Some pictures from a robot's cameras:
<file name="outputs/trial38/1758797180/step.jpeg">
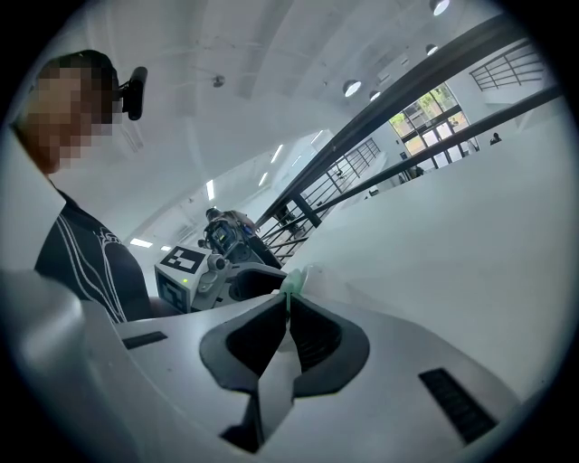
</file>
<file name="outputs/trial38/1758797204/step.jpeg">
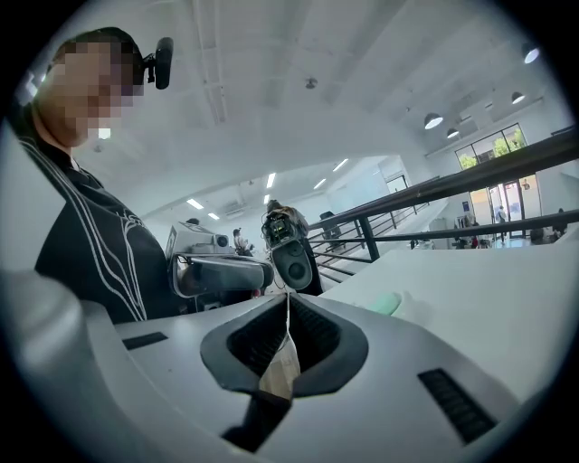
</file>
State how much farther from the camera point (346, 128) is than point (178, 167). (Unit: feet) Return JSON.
{"estimate_ft": 2.6}
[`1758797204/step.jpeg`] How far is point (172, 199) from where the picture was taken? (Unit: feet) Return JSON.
{"estimate_ft": 6.1}
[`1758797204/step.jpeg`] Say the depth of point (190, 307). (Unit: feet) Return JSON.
{"estimate_ft": 0.5}
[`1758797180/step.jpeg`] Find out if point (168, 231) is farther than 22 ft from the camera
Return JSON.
{"estimate": false}
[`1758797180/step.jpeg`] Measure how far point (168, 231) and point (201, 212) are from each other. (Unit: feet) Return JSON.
{"estimate_ft": 4.3}
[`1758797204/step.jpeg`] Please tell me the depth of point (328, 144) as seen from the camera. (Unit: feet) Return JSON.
{"estimate_ft": 8.4}
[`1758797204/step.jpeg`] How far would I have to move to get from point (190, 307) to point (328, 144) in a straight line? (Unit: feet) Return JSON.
{"estimate_ft": 10.5}
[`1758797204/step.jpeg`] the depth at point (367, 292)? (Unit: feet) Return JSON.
{"estimate_ft": 1.2}
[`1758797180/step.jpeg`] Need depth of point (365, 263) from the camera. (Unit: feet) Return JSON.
{"estimate_ft": 0.7}
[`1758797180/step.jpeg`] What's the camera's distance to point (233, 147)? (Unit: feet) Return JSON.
{"estimate_ft": 7.4}
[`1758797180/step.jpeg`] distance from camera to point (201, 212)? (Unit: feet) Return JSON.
{"estimate_ft": 13.6}
